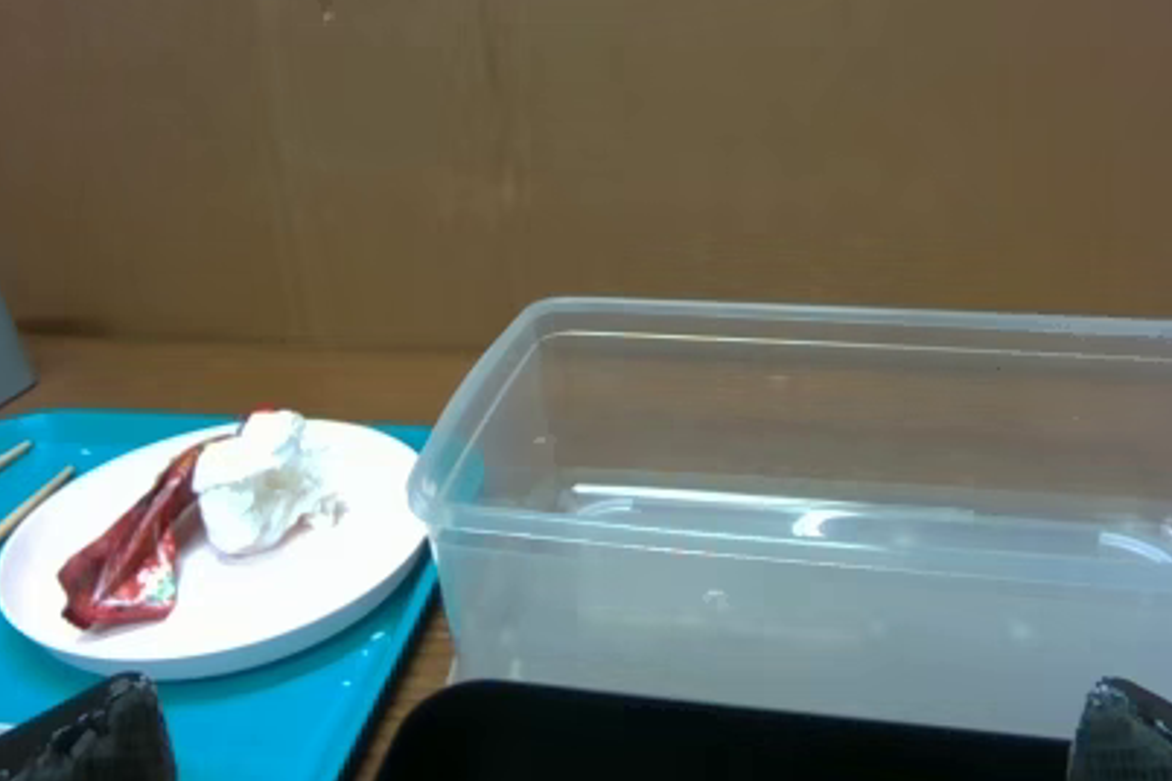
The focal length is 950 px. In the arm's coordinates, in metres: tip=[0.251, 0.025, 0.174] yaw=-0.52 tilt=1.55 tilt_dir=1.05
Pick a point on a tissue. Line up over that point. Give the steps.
Tissue: pixel (269, 479)
Going straight down, the gripper lands: below the picture
Offset right in the picture ≈ -0.160 m
Offset up in the picture ≈ 0.291 m
Picture right, in the arm's axes = (cos(yaw), sin(yaw)) = (cos(-0.52), sin(-0.52)) = (0.868, -0.497)
Picture up, in the arm's axes = (-sin(yaw), cos(yaw)) = (0.497, 0.868)
Move = offset right · picture right + offset up · picture up = -0.160 · (0.868, -0.497) + 0.291 · (0.497, 0.868) = (0.006, 0.332) m
New position = tip + move = (0.251, 0.025) + (0.006, 0.332) = (0.257, 0.357) m
Length of the move = √(0.006² + 0.332²) = 0.332 m
Lined up before the move (within 0.02 m)? 0.332 ≥ 0.02, so no
